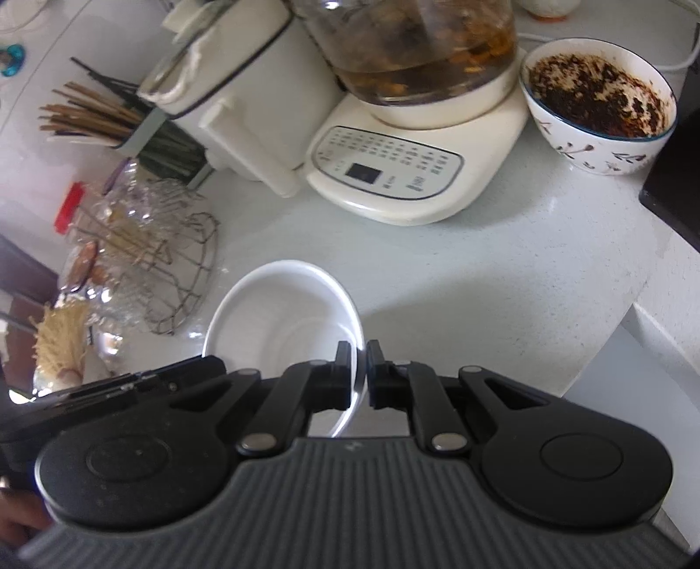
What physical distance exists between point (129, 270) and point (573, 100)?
0.440m

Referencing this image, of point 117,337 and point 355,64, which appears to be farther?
point 117,337

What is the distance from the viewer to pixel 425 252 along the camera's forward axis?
232 millimetres

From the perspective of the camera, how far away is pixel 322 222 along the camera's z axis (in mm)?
290

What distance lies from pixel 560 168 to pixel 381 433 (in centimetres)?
23.1

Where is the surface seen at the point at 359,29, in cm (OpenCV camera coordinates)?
(0.3, -15.7, 17.0)

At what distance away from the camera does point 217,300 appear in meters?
0.316

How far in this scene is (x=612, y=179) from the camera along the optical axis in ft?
0.592

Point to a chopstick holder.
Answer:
[131,131]

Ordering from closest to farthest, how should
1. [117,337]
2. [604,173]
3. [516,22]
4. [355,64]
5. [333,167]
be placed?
[604,173] < [355,64] < [333,167] < [516,22] < [117,337]

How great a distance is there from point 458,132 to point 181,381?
24.7 centimetres

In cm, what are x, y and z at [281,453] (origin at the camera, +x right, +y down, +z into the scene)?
(-1.4, 3.5, 5.3)

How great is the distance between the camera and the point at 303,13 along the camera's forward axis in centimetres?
18.2

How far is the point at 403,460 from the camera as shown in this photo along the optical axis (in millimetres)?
51

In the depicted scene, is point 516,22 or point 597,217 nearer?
point 597,217

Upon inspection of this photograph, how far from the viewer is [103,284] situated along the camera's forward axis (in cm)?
25.7

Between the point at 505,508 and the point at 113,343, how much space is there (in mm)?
568

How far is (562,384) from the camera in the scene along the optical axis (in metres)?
0.154
